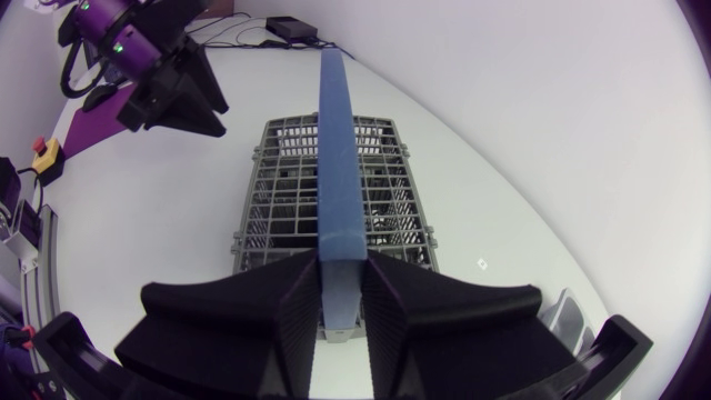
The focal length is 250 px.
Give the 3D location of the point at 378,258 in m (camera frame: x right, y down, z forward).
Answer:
(0.011, 0.024, 0.083)

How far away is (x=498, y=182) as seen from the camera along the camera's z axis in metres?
0.50

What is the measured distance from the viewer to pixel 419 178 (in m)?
0.45

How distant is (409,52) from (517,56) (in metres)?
0.31

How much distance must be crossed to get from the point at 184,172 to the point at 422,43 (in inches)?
24.55

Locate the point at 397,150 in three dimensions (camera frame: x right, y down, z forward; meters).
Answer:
(0.053, -0.038, 0.255)

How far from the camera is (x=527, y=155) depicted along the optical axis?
0.46 m

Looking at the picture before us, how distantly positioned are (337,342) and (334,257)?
0.667ft

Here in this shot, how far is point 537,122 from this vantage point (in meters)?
0.42

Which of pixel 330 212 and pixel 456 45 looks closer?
pixel 330 212

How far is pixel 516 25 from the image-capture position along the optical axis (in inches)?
14.09

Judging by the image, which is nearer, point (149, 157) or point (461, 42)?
point (149, 157)

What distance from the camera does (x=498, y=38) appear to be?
0.41 meters

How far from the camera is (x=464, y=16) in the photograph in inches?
17.39

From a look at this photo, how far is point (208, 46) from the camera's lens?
69.1cm

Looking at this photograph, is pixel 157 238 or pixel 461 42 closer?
pixel 157 238

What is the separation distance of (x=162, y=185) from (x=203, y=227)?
11.4cm

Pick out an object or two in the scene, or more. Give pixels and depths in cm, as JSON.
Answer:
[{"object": "blue handle", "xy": [338, 167], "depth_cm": 10.8}]
